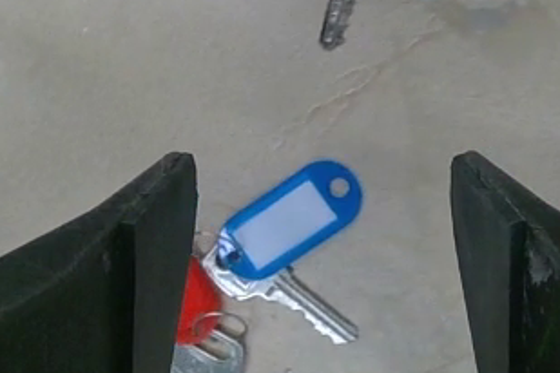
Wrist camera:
Measured along its longest side, the blue-tagged key located at (292, 218) is about 4.9 centimeters.
The true width of the blue-tagged key located at (292, 218) is 2.2 centimeters.
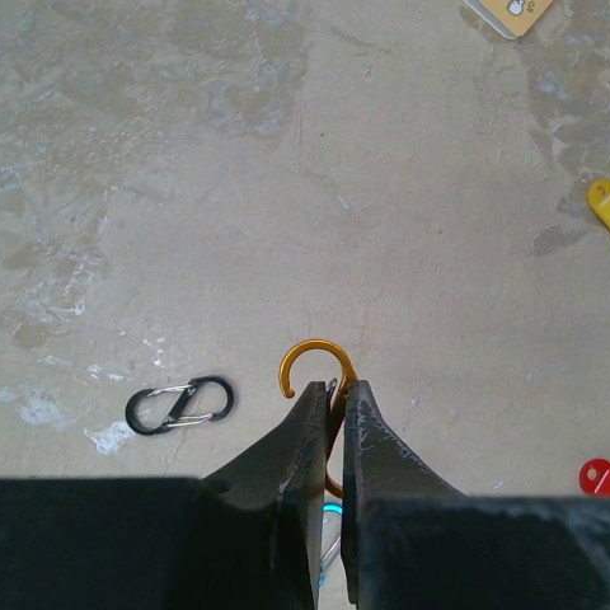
Measured along its longest side, the black clip located at (176, 418) is about 5.2 centimeters.
The true width of the black clip located at (176, 418) is 1.9 centimeters.
